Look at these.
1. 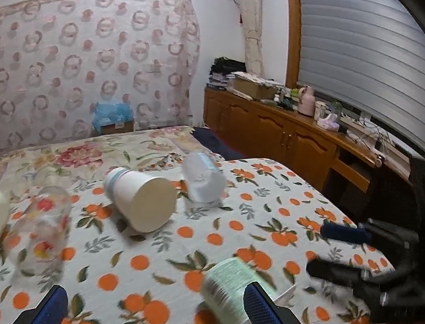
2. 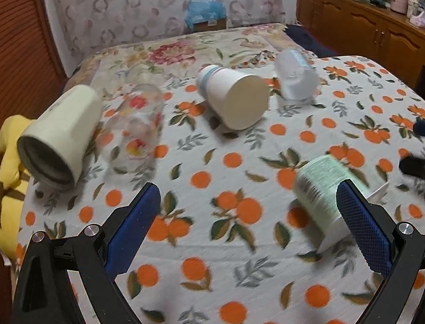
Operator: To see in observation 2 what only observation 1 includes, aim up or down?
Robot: up
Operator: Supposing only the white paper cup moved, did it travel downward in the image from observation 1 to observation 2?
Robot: no
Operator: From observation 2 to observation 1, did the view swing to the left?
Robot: no
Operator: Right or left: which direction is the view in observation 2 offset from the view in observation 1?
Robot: left
